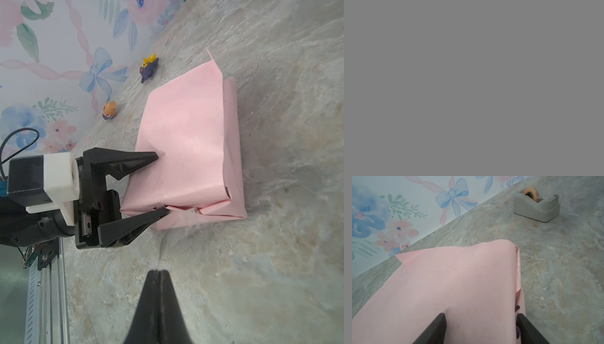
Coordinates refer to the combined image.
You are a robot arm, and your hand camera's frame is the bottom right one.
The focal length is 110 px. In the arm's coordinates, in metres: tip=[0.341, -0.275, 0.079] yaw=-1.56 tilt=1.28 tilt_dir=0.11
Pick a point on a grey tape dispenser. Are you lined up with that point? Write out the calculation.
Grey tape dispenser: pixel (536, 206)
Where the gripper would land if lowered straight down: (481, 319)
Offset right in the image ≈ 0.132 m
Offset up in the image ≈ 0.243 m
Image right, in the arm's axes = (cos(yaw), sin(yaw)) = (cos(-1.56), sin(-1.56)) = (0.011, -1.000)
Image up, in the arm's axes = (-sin(yaw), cos(yaw)) = (1.000, 0.011)
Move = offset right * image right + offset up * image up = 0.132 * (0.011, -1.000) + 0.243 * (1.000, 0.011) = (0.244, -0.129) m
Target = tip + move = (0.341, -0.275) + (0.244, -0.129) = (0.585, -0.404) m
Distance to move = sqrt(0.244^2 + (-0.129)^2) = 0.276 m
Lined up (within 0.02 m)? 0.276 >= 0.02, so no
